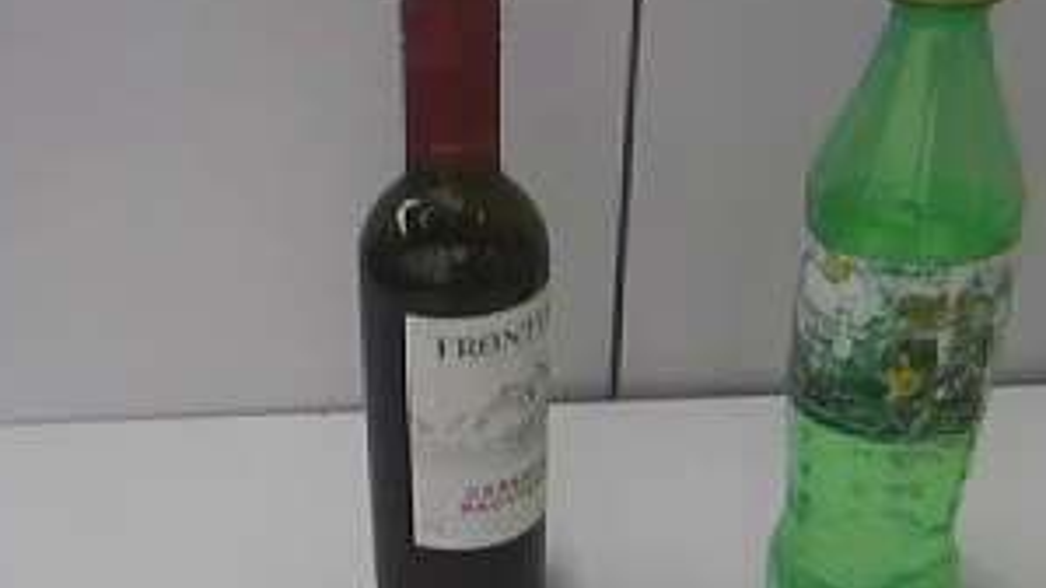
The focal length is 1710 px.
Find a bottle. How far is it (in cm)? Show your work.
Pixel: (456, 257)
Endpoints: (362, 302), (547, 302)
Span in the image = 547 - 362 = 185 px
Actual span ≈ 5.4 cm
Distance = focal length × actual span / span in the image = 1710 × 5.4 / 185 = 49.9 cm
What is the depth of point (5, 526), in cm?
62.0
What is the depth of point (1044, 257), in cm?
68.1
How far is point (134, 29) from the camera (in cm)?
62.2
